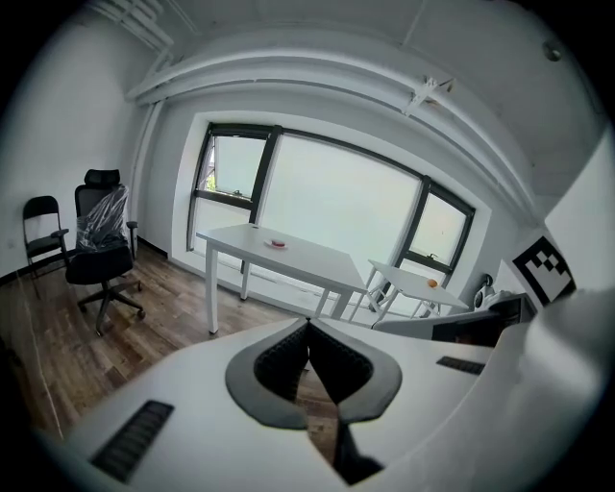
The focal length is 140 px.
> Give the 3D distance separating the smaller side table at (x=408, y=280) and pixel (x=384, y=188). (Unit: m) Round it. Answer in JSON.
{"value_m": 0.9}
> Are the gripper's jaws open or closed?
Mostly closed, with a gap between them
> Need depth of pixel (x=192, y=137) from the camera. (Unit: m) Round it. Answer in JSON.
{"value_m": 1.1}
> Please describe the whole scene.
This is a wide-angle view of a white room with a wood-look floor, large frosted windows and pipes along the ceiling. Two white tables stand near the windows, one with a small red item on it and the other with a round orange item. A black office chair partly wrapped in plastic and another black chair are on the left, and the gripper fills the foreground.
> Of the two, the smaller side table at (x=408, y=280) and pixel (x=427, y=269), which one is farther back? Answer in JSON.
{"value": "pixel (x=427, y=269)"}
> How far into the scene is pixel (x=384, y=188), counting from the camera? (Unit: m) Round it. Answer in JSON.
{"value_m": 1.4}
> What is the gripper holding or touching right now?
The gripper isn't holding or touching anything.
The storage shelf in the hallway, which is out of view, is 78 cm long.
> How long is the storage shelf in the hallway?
78 cm
